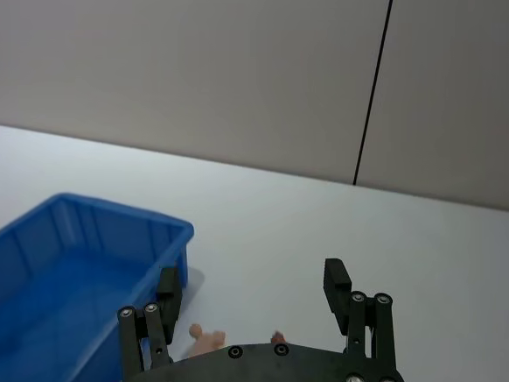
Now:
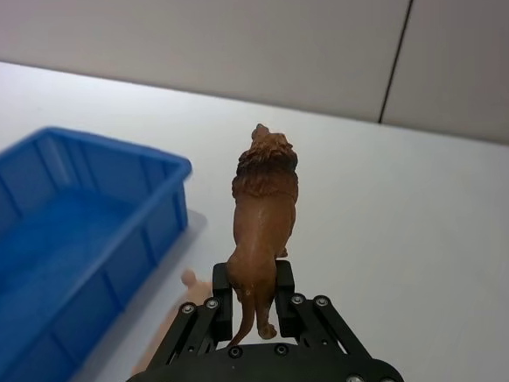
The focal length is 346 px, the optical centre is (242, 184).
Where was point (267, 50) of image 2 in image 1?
[253, 122]
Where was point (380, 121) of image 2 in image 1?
[354, 183]
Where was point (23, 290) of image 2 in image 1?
[36, 346]
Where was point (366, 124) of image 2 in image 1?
[342, 186]
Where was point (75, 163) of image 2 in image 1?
[84, 225]
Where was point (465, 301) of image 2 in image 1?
[435, 345]
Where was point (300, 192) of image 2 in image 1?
[287, 248]
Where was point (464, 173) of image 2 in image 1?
[428, 229]
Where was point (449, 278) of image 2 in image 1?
[420, 324]
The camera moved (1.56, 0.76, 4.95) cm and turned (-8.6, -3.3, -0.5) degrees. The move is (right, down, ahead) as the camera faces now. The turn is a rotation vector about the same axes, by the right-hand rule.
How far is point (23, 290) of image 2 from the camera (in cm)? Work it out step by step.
In image 1: (36, 346)
Lens distortion: small
Corrected for the turn = (36, 346) rotated by (8.6, 3.3, 0.5) degrees = (71, 281)
Disparity in x = 71 - 23 = 48 px
Pixels from centre = 71 - 242 = -171 px
Depth = (focal length * move right - pixels from centre * move ahead) / disparity = (346 * 1.56 - (-171) * 4.95) / 48 = (539.76 - (-846.45)) / 48 = 1386.21 / 48 = 28.9 cm
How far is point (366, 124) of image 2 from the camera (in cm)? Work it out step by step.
In image 1: (342, 186)
Lens distortion: small
Corrected for the turn = (342, 186) rotated by (8.6, 3.3, 0.5) degrees = (365, 134)
Disparity in y = 134 - 124 = 10 px
Pixels from centre = 134 - 184 = -50 px
Depth = (focal length * move down - pixels from centre * move ahead) / disparity = (346 * 0.76 - (-50) * 4.95) / 10 = (262.96 - (-247.5)) / 10 = 510.46 / 10 = 51.0 cm
